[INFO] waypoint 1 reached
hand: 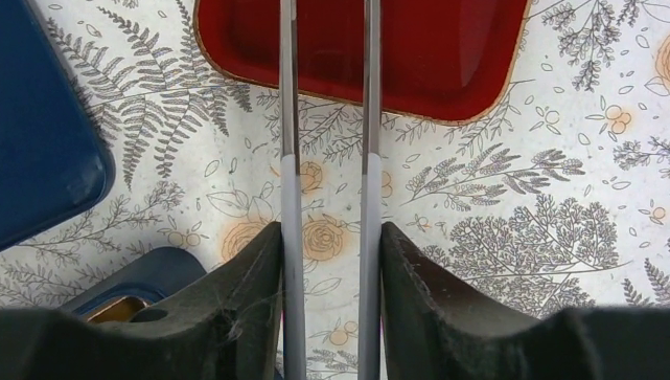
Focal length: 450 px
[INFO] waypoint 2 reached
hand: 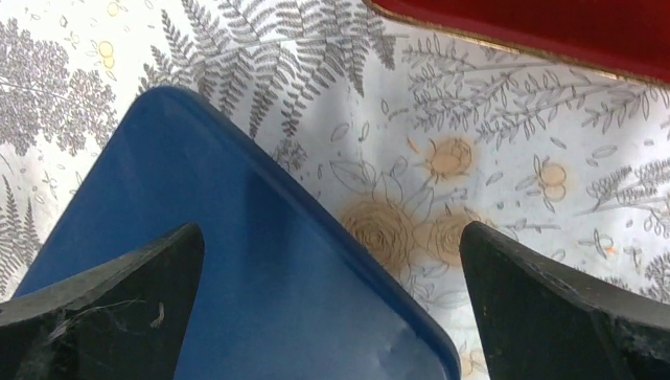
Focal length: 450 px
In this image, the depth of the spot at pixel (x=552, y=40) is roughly 18 centimeters.
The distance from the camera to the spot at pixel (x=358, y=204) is 23 centimeters.
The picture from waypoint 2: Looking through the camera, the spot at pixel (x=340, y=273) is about 17 centimeters away.
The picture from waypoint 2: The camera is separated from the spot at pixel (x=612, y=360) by 7 centimeters.
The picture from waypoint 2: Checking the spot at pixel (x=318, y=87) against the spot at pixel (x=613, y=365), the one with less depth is the spot at pixel (x=613, y=365).
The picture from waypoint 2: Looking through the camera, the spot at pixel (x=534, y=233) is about 21 centimeters away.
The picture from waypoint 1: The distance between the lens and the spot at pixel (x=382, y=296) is 13 centimeters.
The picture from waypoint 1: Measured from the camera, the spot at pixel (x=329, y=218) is 27 centimeters away.
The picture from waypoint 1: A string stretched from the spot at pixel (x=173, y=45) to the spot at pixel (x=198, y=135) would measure 5 centimeters.
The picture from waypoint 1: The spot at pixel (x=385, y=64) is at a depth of 25 centimeters.
